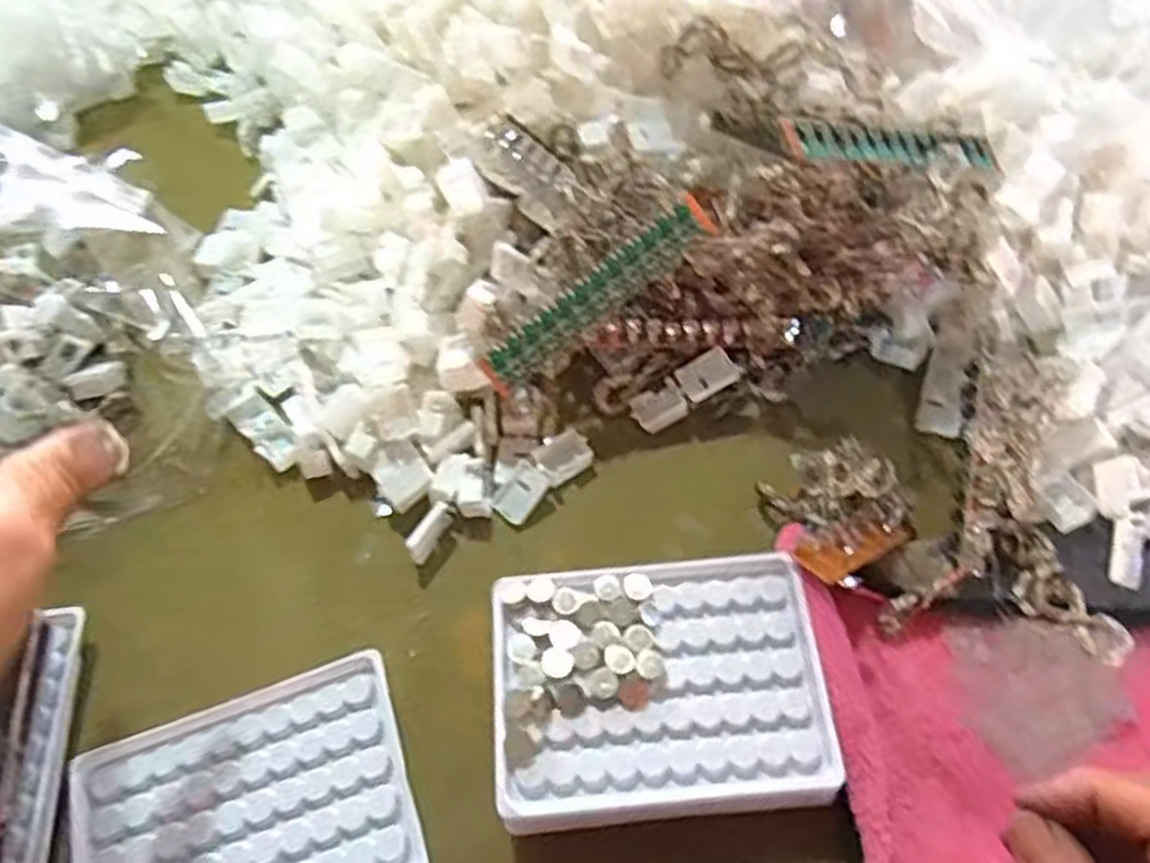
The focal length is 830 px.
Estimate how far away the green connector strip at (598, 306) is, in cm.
38.7
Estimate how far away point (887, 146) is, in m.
0.382
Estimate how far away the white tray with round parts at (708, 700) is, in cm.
33.6
